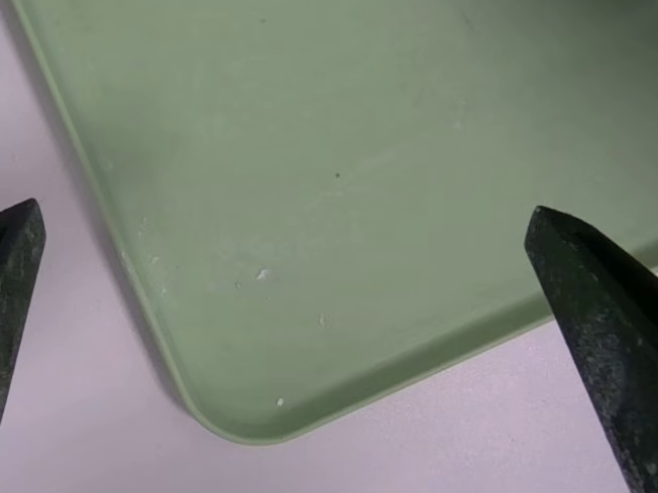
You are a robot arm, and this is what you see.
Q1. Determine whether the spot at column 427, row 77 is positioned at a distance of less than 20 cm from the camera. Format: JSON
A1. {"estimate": false}

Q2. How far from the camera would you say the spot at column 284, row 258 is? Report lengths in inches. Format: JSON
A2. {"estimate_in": 10.1}

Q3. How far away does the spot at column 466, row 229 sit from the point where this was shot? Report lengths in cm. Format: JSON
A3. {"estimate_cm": 27.7}

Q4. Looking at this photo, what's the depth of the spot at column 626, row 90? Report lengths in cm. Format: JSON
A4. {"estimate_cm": 29.1}

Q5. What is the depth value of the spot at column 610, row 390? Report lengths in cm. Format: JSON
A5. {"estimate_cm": 10.2}

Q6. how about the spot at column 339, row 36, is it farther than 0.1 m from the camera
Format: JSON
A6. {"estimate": true}

